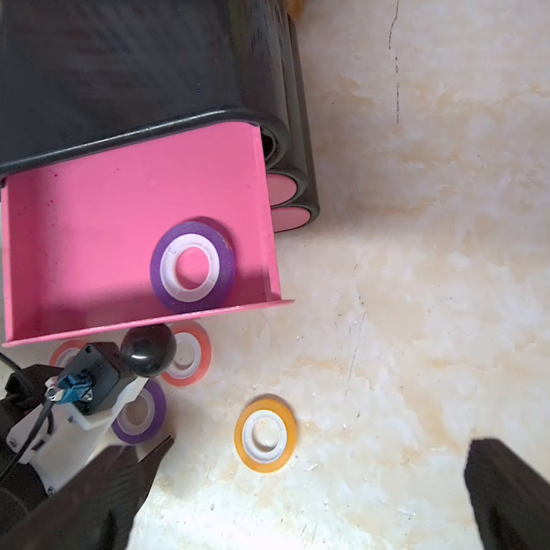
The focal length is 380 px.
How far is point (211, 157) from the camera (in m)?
0.250
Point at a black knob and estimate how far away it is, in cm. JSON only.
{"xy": [149, 345], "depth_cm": 21.8}
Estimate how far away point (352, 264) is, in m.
0.355
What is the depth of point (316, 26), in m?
0.433
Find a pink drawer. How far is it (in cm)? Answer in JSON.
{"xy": [89, 211], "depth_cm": 26.0}
